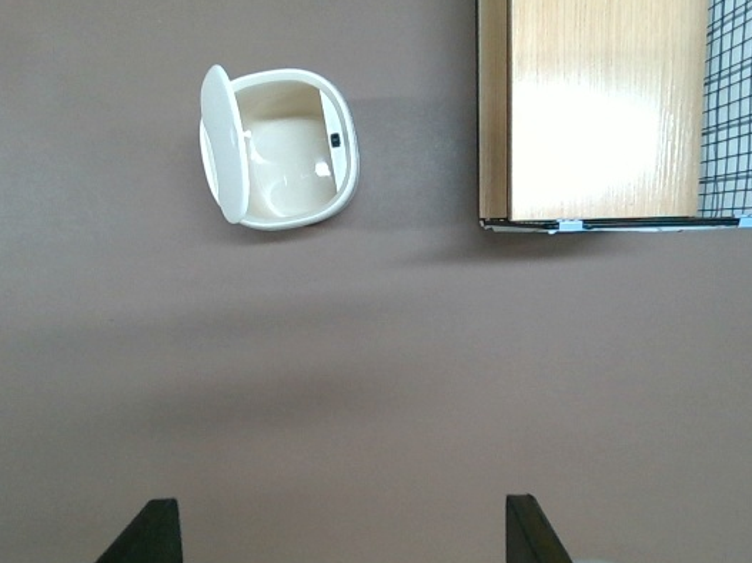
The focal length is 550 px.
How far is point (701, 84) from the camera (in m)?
0.429
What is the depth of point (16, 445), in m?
0.649
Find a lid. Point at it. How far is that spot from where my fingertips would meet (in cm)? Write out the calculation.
Where the fingertips would meet: at (348, 492), depth: about 15.5 cm
Lid: at (226, 163), depth: about 45.6 cm
Ahead = object depth - fingertip depth = 45.6 - 15.5 = 30.1 cm
Right of the fingertips: about -12.1 cm
Down from the fingertips: about -17.0 cm
Distance = sqrt(ahead^2 + right^2 + down^2) = sqrt(30.1^2 + (-12.1)^2 + (-17.0)^2) = 36.6 cm
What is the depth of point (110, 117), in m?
0.591
